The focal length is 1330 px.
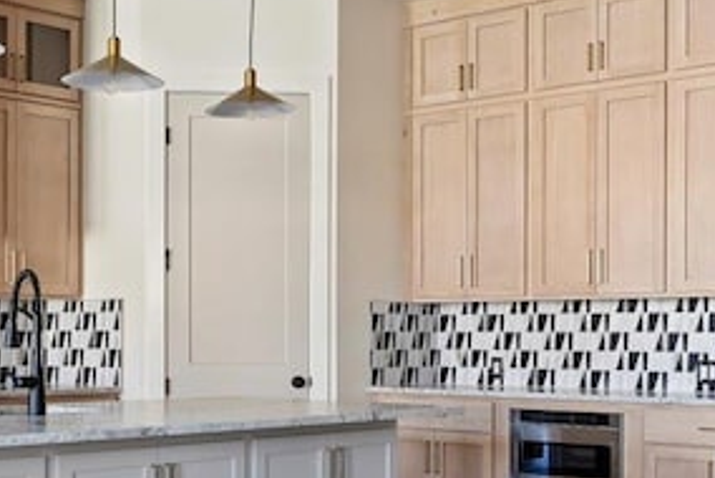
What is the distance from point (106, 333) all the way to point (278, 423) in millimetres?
2895

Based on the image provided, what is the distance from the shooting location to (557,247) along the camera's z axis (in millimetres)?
6812

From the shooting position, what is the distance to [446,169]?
720 centimetres

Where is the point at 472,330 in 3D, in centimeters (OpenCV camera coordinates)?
(63, 51, 744)

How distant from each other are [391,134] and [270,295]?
1136 millimetres

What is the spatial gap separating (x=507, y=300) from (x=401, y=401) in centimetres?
78

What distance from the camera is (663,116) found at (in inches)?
256

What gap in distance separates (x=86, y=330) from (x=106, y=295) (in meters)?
0.27

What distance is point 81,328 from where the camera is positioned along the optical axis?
7053 millimetres

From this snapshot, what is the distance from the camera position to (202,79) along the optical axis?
6.78 m

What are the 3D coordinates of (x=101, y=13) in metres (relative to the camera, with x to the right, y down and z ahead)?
(-1.35, -1.19, 7.02)

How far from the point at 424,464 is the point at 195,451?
279 cm

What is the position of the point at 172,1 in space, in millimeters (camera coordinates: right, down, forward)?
(-945, -1209, 6807)

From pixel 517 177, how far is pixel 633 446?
1.60 meters

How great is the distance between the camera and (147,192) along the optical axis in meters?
6.79

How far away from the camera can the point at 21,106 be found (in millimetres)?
6763

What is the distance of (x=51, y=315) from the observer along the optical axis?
23.4 ft

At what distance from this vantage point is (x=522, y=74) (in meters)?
6.98
